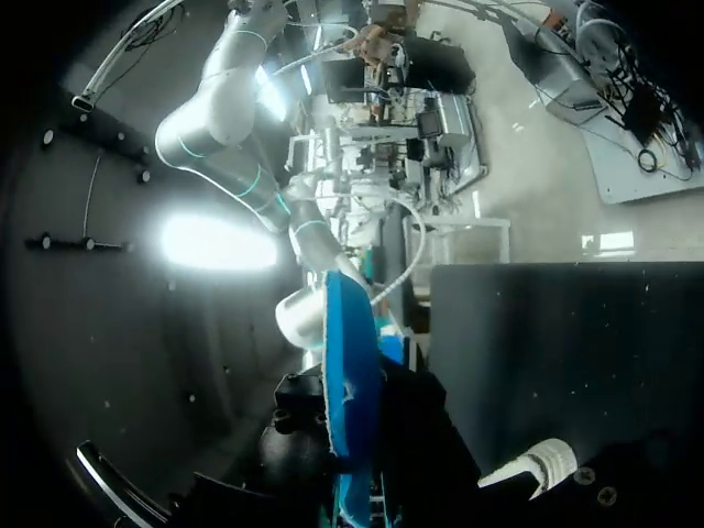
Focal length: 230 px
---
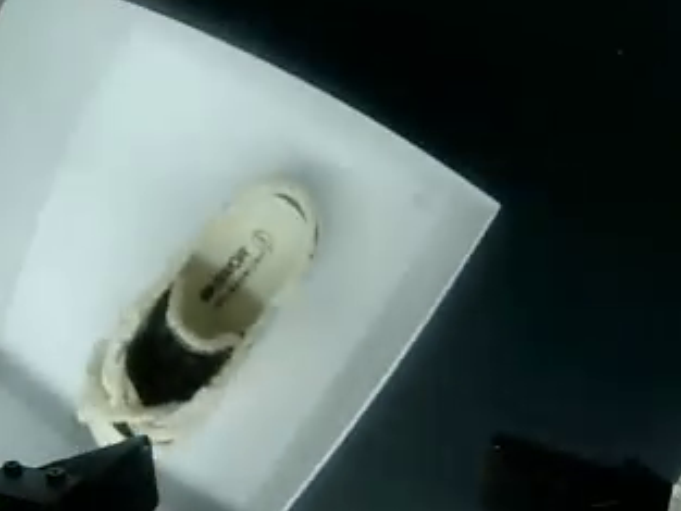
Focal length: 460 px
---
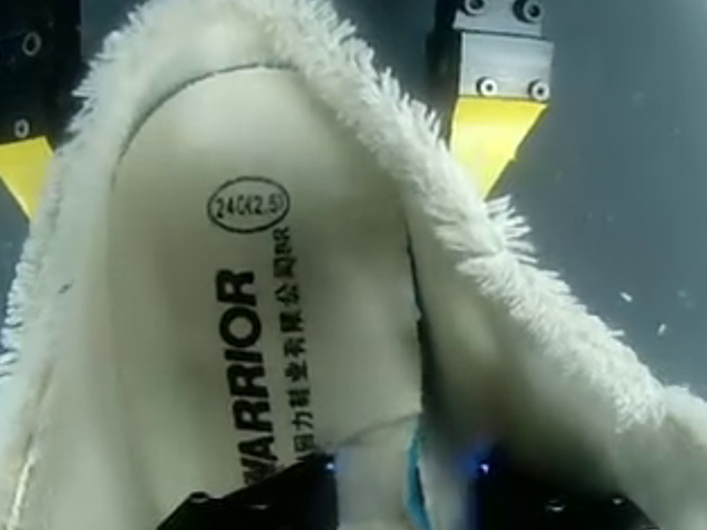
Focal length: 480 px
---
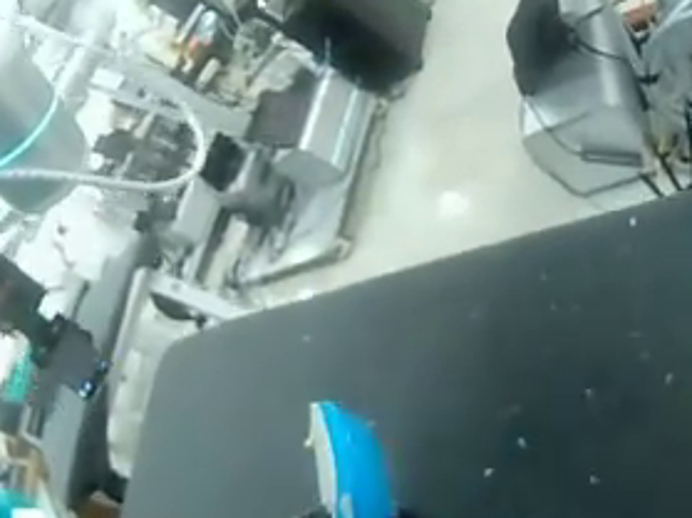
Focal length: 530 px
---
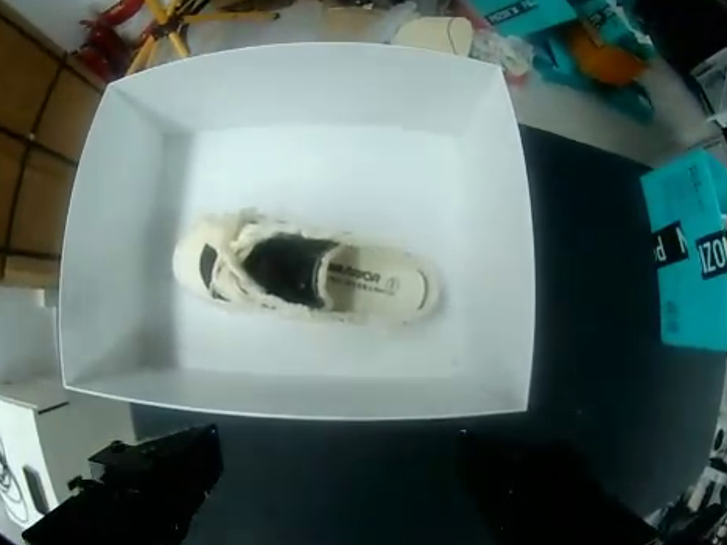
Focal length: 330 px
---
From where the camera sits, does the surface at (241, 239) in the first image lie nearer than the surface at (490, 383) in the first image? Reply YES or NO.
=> NO
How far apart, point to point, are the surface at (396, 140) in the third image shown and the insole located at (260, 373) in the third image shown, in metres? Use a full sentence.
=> A string stretched from the surface at (396, 140) in the third image shown to the insole located at (260, 373) in the third image shown would measure 0.06 metres.
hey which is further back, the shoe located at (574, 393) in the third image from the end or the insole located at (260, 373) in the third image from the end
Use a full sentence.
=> Seen from the camera, of the shoe located at (574, 393) in the third image from the end and the insole located at (260, 373) in the third image from the end the further one is the insole.
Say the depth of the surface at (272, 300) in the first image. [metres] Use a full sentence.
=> From where the picture was taken, the surface at (272, 300) in the first image is about 4.97 metres away.
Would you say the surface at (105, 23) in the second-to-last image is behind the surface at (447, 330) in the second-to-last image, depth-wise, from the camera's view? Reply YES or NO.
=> YES
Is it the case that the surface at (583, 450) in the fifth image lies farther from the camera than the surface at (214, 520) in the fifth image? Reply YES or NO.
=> YES
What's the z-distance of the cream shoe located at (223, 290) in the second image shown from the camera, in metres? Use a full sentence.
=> The cream shoe located at (223, 290) in the second image shown sits 0.32 metres from the camera.
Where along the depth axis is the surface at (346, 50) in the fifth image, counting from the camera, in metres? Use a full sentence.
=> Along the camera's viewing axis, the surface at (346, 50) in the fifth image is 0.24 metres out.
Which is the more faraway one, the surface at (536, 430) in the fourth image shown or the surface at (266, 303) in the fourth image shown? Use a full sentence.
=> Of the pair the surface at (536, 430) in the fourth image shown and the surface at (266, 303) in the fourth image shown, the one farther out is the surface at (266, 303) in the fourth image shown.
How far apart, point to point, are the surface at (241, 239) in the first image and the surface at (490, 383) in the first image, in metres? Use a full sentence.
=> The vector from the surface at (241, 239) in the first image to the surface at (490, 383) in the first image has a length of 3.53 metres.
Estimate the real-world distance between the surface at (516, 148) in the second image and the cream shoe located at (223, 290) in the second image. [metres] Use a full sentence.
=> The distance separating the surface at (516, 148) in the second image and the cream shoe located at (223, 290) in the second image is roughly 0.24 metres.
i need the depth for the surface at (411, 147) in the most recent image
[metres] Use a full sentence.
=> The distance between the camera and the surface at (411, 147) in the most recent image comes out to 0.37 metres.
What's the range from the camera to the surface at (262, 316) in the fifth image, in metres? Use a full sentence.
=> Judging by eye, the surface at (262, 316) in the fifth image is 0.33 metres from the camera.
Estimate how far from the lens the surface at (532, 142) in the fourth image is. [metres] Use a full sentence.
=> The surface at (532, 142) in the fourth image has a depth from the camera of 0.91 metres.
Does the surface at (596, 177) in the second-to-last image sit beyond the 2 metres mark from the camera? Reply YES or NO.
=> NO
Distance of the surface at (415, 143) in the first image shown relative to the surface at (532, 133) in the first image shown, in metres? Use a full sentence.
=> The straight-line distance between the surface at (532, 133) in the first image shown and the surface at (415, 143) in the first image shown is 1.38 metres.
